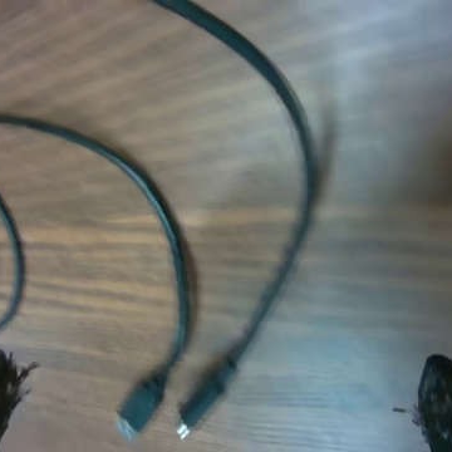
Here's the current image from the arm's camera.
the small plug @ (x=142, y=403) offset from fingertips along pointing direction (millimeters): 76
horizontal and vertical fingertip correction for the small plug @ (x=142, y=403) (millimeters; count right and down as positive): (-41, 96)
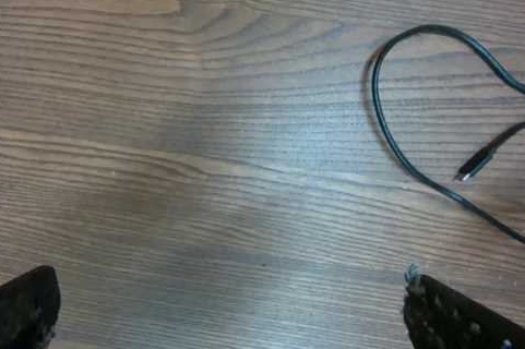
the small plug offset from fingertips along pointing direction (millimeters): 183
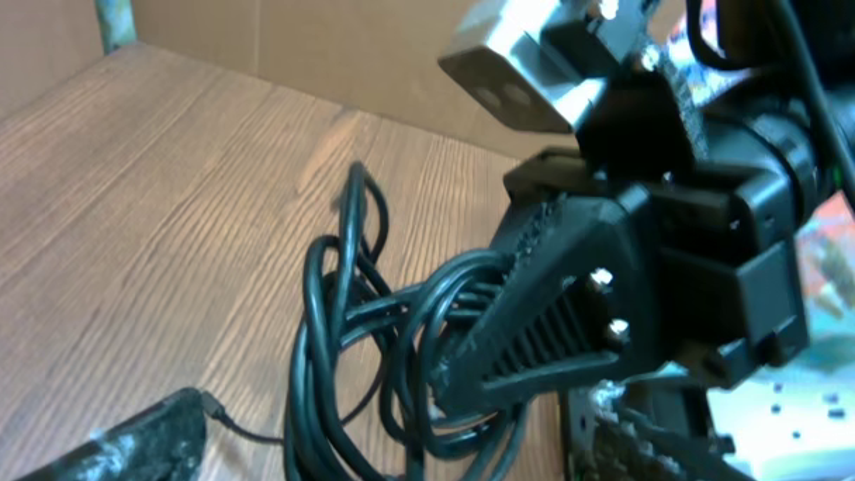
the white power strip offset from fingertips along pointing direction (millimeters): 146
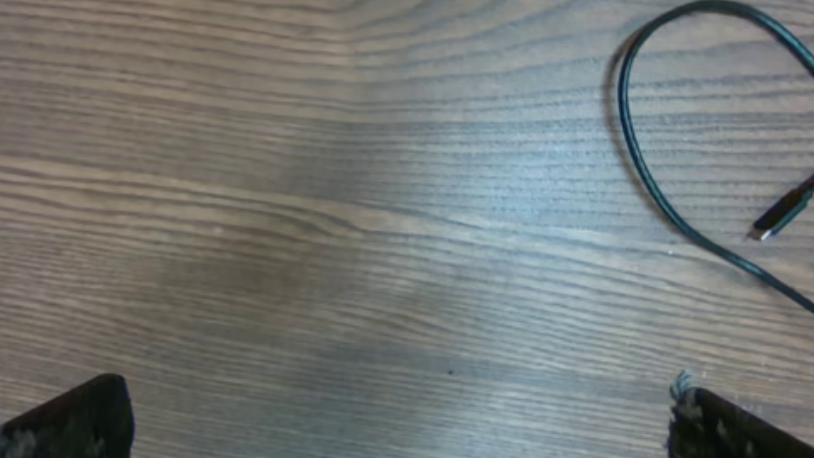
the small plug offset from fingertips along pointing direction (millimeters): 183
